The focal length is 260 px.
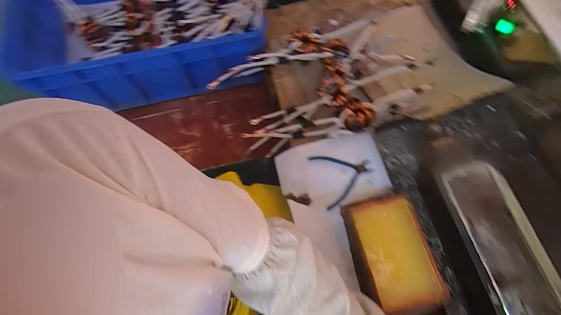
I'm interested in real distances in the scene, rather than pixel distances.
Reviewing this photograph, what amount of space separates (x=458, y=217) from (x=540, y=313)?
0.191m

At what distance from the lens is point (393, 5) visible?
83.1cm

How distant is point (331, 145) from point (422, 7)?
61.8 centimetres

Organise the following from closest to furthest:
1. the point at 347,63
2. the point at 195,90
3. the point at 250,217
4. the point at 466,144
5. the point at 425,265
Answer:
the point at 250,217, the point at 425,265, the point at 466,144, the point at 347,63, the point at 195,90

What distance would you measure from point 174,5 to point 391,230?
2.789 ft

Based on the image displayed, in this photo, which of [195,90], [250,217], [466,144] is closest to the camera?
[250,217]

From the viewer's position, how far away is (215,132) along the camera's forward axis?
770 mm

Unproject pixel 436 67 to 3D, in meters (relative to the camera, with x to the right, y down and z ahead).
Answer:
(0.441, -0.255, 0.723)

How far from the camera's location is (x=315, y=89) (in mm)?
667

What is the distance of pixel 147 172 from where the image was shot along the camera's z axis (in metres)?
0.192

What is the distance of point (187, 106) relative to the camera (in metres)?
0.792

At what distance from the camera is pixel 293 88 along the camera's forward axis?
0.701 meters

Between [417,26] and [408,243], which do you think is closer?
[408,243]

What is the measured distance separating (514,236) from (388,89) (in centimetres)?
47.9

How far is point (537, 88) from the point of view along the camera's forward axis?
688mm

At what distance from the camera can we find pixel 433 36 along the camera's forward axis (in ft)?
2.701

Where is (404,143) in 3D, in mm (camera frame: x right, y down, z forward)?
(302, -33, 624)

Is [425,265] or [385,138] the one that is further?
[385,138]

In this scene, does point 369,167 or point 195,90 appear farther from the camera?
point 195,90

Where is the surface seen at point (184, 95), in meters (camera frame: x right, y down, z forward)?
(-0.287, -0.187, 0.793)

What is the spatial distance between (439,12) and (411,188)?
59.7cm

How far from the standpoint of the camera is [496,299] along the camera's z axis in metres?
0.437

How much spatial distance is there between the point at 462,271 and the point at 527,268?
10.4cm
